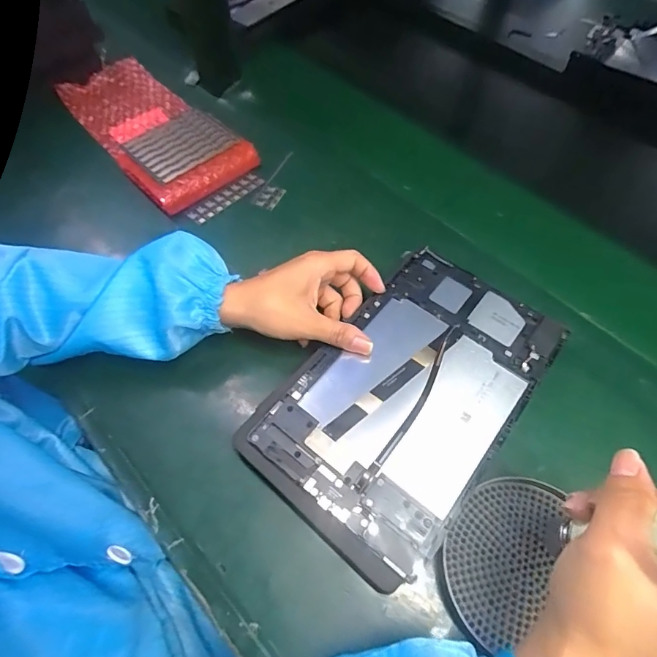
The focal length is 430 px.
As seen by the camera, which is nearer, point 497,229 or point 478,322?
point 478,322

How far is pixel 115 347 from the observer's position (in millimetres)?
343

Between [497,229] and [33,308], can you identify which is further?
[497,229]

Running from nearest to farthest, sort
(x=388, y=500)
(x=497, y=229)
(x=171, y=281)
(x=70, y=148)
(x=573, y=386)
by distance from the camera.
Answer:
1. (x=388, y=500)
2. (x=171, y=281)
3. (x=573, y=386)
4. (x=497, y=229)
5. (x=70, y=148)

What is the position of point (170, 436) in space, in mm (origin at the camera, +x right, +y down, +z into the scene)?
(-129, 88, 355)

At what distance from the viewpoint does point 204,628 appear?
408 mm

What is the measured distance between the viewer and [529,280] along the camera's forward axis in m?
0.431

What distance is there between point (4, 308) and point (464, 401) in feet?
1.158

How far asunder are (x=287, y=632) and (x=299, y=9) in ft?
2.749

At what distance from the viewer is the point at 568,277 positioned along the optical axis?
0.427 m

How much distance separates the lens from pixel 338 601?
0.291 meters

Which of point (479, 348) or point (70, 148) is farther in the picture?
point (70, 148)

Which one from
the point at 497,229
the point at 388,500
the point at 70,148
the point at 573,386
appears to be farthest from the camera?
the point at 70,148

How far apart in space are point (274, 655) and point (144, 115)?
1.915 ft

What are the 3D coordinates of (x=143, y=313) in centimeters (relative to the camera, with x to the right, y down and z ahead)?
(-14.6, -1.2, 34.0)

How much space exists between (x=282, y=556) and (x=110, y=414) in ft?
0.591

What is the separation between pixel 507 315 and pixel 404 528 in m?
0.196

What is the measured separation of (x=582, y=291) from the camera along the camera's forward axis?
417mm

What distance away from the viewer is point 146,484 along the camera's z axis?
0.330m

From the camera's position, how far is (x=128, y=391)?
0.369 meters

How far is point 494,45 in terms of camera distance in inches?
25.93

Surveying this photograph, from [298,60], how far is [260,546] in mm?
609

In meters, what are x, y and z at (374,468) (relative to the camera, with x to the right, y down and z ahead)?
(0.033, 0.100, 0.308)
